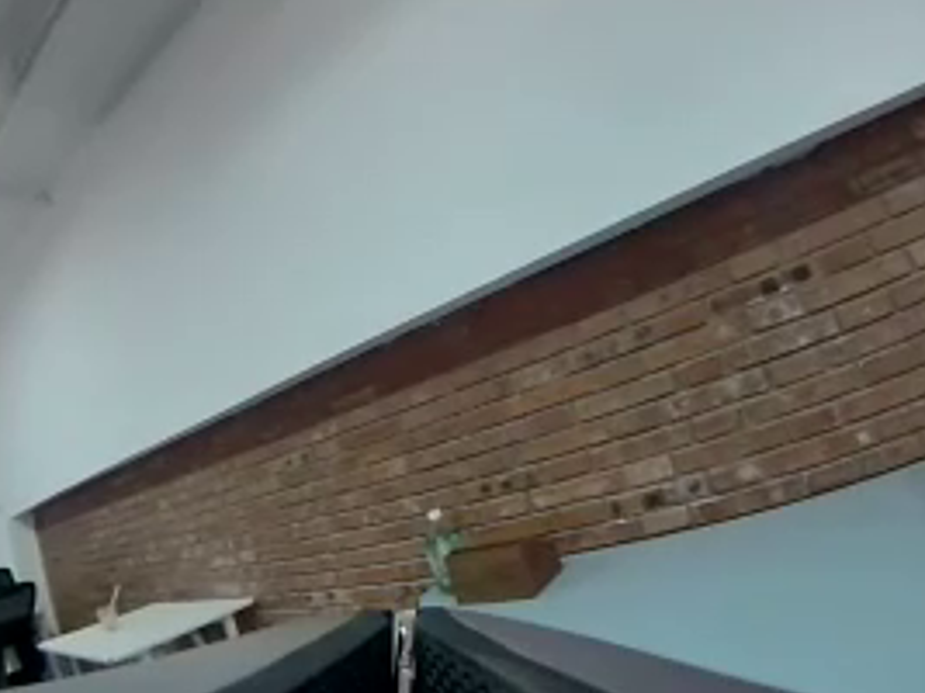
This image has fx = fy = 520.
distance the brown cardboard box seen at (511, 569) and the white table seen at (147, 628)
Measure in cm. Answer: 141.8
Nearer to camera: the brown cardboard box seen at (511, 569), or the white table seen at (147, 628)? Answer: brown cardboard box
